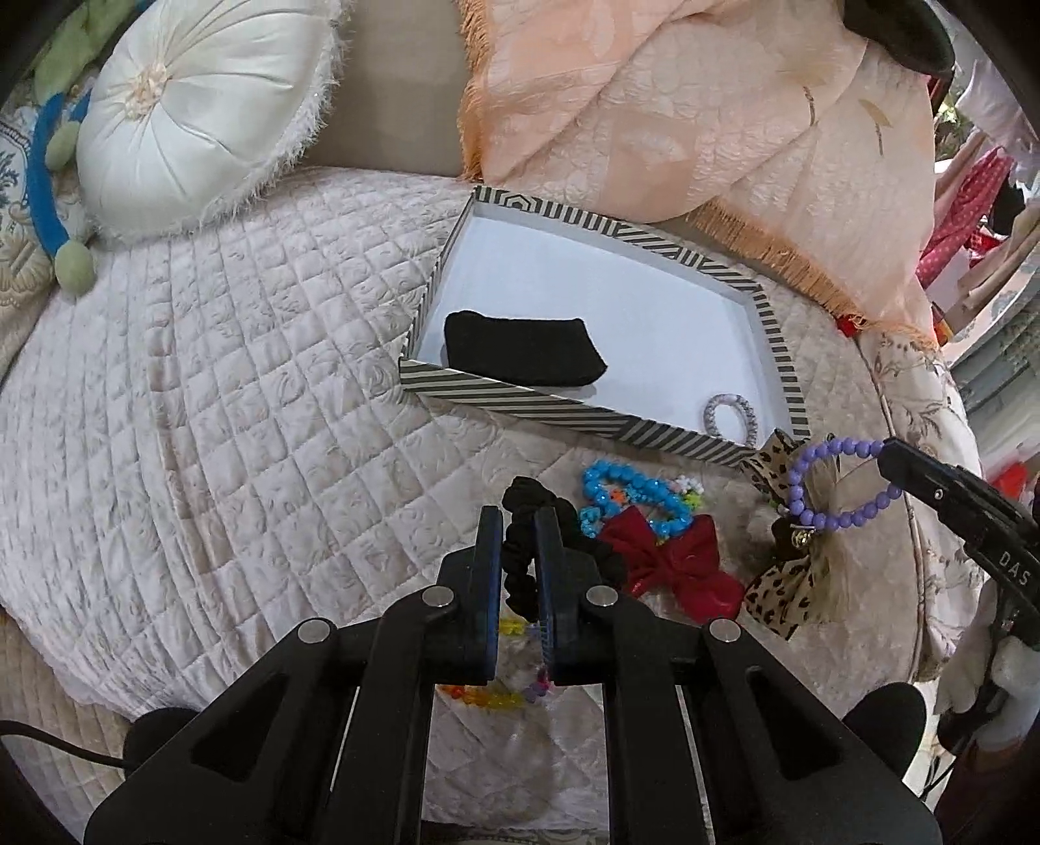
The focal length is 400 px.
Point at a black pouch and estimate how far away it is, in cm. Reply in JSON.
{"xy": [524, 351], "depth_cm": 25.8}
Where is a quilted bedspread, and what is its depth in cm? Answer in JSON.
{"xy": [228, 390], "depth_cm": 22.9}
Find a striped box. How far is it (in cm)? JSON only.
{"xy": [777, 351], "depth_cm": 33.8}
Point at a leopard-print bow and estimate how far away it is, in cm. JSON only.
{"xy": [790, 585], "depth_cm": 19.5}
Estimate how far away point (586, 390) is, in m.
0.29
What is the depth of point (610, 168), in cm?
37.8
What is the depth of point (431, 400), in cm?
26.1
